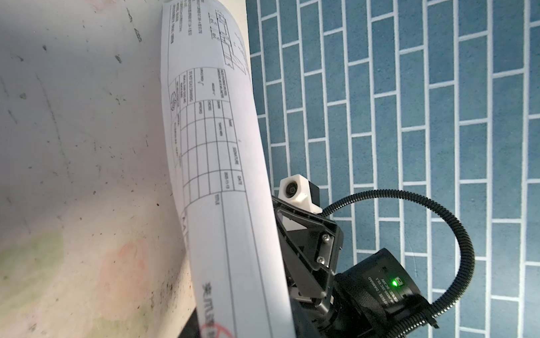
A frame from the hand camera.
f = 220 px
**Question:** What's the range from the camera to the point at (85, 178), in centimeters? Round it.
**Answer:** 12

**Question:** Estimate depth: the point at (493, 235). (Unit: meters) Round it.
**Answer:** 0.42

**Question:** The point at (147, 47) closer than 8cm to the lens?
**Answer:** nope

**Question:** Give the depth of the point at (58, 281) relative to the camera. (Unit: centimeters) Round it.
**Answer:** 11

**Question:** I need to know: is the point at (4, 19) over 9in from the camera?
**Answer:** nope

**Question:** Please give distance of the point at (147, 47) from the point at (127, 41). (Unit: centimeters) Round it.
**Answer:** 2

